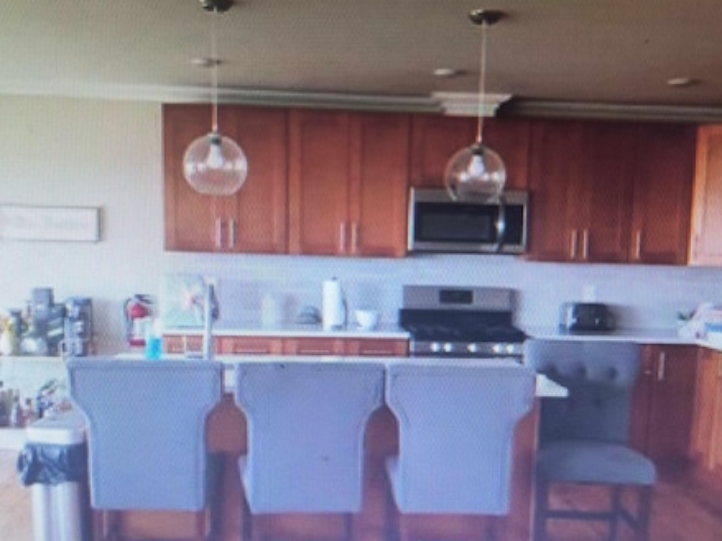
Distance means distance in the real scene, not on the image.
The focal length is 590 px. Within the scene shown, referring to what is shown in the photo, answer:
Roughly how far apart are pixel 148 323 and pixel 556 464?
261 centimetres

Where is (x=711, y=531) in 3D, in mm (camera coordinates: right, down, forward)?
(1808, 1342, 3126)

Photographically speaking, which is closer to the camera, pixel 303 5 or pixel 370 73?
pixel 303 5

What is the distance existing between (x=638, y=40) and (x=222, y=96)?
252 cm

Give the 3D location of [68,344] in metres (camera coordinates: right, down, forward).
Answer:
(-1.86, 0.46, 3.81)

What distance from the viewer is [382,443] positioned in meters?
2.47

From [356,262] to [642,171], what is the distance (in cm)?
204

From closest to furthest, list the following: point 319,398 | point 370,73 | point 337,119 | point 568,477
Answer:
1. point 319,398
2. point 568,477
3. point 370,73
4. point 337,119

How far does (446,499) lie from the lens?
217cm

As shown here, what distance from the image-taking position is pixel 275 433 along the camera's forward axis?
6.91ft

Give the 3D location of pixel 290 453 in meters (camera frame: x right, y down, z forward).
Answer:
(-0.25, 0.64, 2.13)

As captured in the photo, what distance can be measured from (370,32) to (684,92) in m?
2.17

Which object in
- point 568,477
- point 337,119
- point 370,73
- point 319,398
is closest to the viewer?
point 319,398

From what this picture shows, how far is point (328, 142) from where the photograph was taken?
12.5 feet

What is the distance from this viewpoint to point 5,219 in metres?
3.95

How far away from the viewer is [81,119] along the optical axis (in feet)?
12.8

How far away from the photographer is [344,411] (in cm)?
209

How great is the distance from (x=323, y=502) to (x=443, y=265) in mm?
2299

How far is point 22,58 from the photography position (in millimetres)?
3099

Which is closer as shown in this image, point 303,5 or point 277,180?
point 303,5

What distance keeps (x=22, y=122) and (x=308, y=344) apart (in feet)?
7.89

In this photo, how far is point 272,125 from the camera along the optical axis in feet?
12.4

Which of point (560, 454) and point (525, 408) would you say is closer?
point (525, 408)
